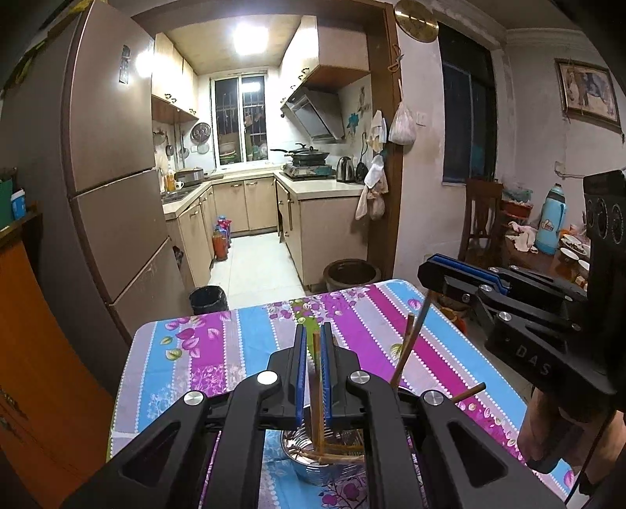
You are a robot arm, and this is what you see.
Determine whether the spot at pixel (361,186) or the table located at (219,352) is closer to the camera.
The table located at (219,352).
At which pixel can you see any bin, and how far away, in cm?
(208,300), 153 centimetres
